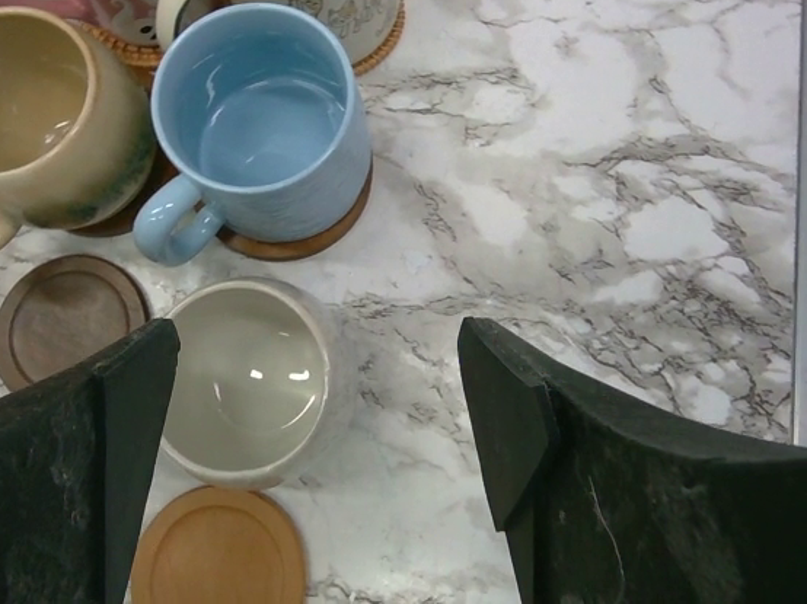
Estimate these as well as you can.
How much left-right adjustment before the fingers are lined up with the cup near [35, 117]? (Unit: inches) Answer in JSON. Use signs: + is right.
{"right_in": -6.4}
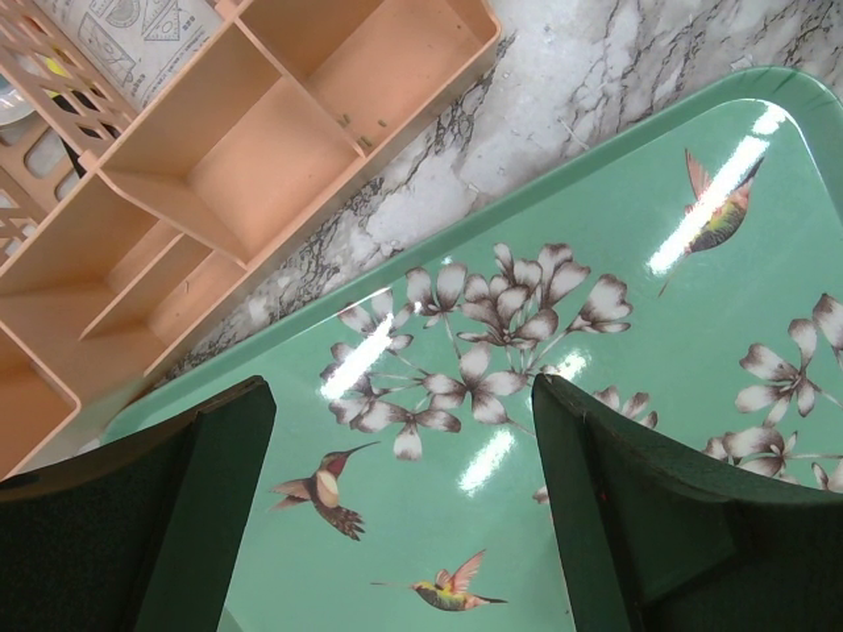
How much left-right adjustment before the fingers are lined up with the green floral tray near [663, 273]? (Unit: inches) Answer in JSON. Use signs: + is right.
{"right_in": 5.3}
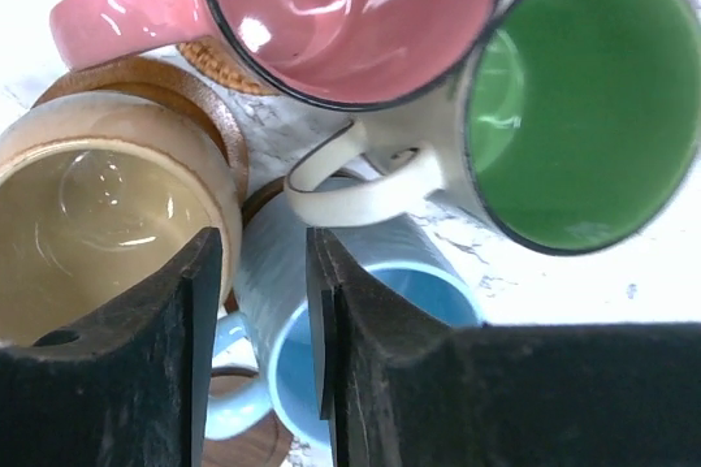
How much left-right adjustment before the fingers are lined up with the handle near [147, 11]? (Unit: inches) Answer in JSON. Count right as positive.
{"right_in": -1.1}
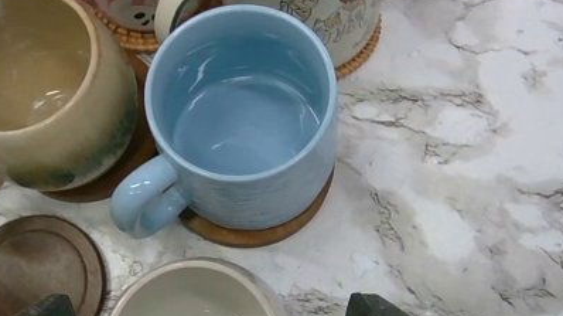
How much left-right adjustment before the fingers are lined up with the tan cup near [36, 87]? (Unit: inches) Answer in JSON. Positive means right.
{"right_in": -4.4}
